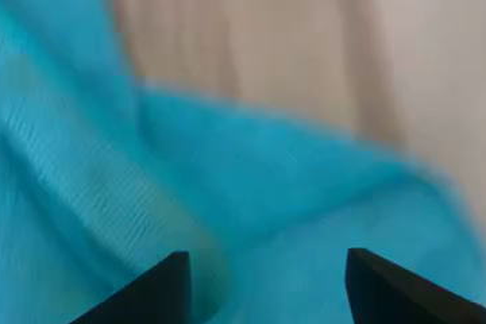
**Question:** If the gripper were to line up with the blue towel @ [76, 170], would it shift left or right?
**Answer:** Left

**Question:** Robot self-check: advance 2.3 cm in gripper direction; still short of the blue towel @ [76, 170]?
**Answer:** Yes

